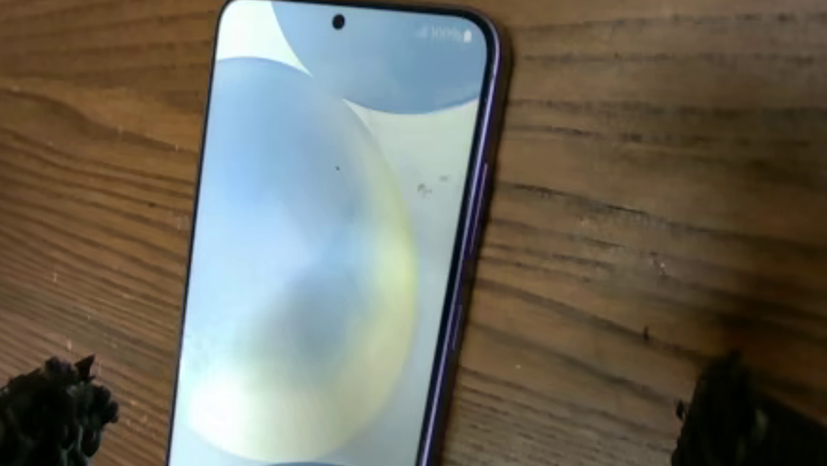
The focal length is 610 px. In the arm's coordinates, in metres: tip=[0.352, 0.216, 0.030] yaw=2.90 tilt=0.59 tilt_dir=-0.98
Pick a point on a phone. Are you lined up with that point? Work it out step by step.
Phone: pixel (354, 96)
Where the gripper would land: (476, 333)
Error right in the picture ≈ -0.026 m
Error up in the picture ≈ 0.050 m
Picture right, in the arm's axes = (cos(yaw), sin(yaw)) = (cos(2.90), sin(2.90)) = (-0.971, 0.239)
Picture up, in the arm's axes = (-sin(yaw), cos(yaw)) = (-0.239, -0.971)
Move = error right × picture right + error up × picture up = -0.026 × (-0.971, 0.239) + 0.050 × (-0.239, -0.971) = (0.013, -0.055) m
New position = tip + move = (0.352, 0.216) + (0.013, -0.055) = (0.365, 0.161) m
Length of the move = √(0.013² + (-0.055)²) = 0.057 m
Lined up (within 0.02 m)? 0.057 ≥ 0.02, so no
